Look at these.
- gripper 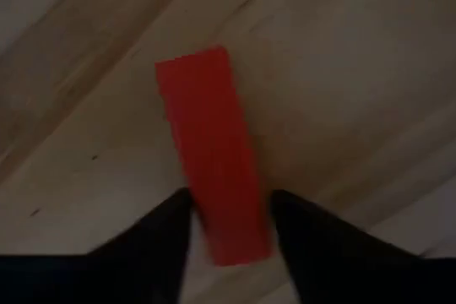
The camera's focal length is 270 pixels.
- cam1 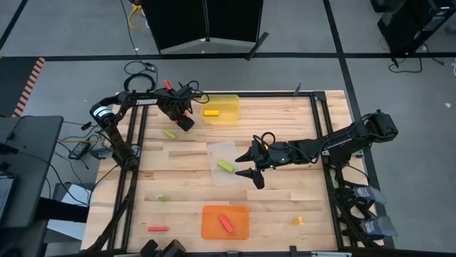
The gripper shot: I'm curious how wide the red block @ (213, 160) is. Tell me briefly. The breadth of the red block @ (213, 160) is about 2.2 centimetres.
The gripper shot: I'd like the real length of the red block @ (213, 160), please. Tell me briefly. The estimated length of the red block @ (213, 160) is 6.7 centimetres.
